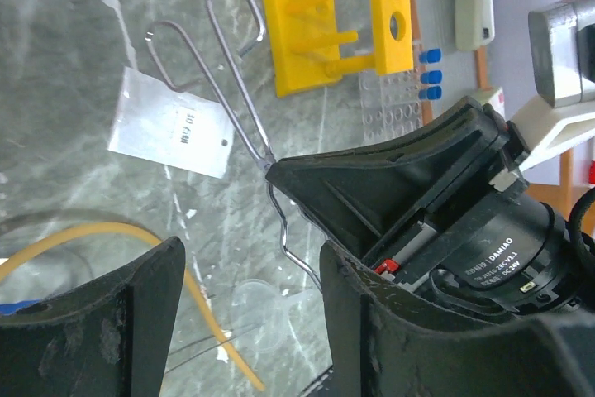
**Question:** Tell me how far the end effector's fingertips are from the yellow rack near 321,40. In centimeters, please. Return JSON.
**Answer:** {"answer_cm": 21.2}

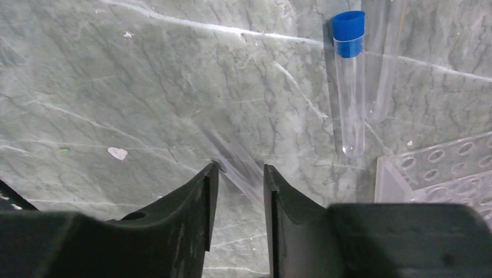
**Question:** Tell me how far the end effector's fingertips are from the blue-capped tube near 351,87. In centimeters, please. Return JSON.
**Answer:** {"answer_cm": 7.6}

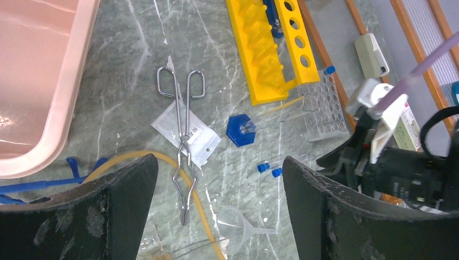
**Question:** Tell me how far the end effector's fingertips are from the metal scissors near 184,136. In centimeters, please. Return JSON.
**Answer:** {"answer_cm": 21.3}

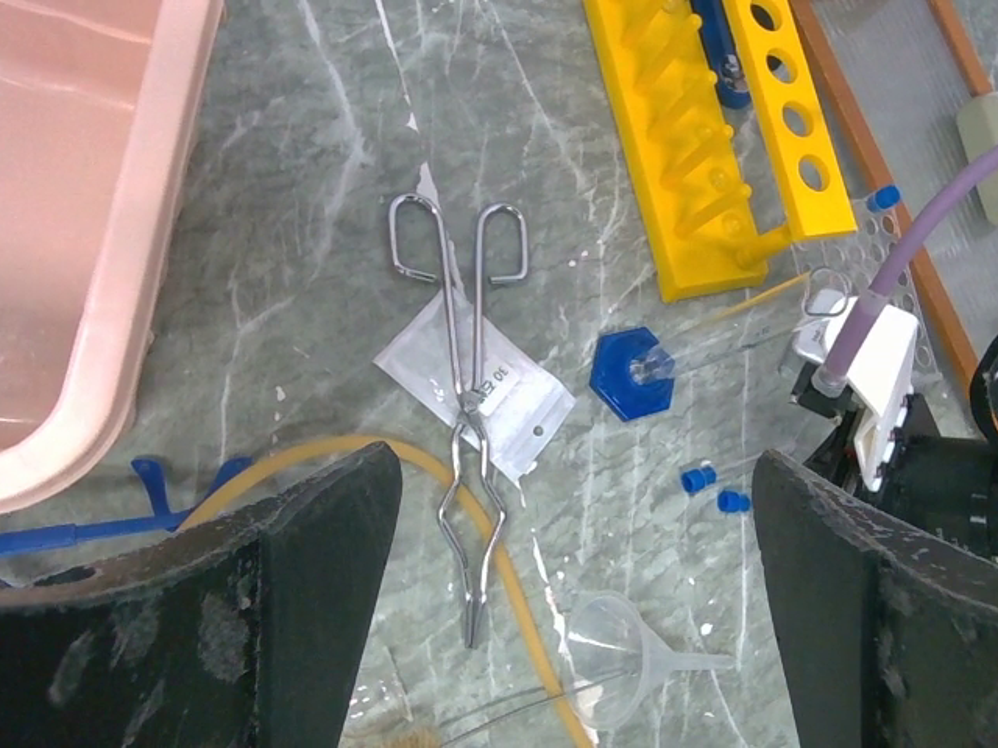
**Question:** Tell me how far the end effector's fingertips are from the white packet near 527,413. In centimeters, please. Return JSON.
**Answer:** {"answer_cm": 21.9}

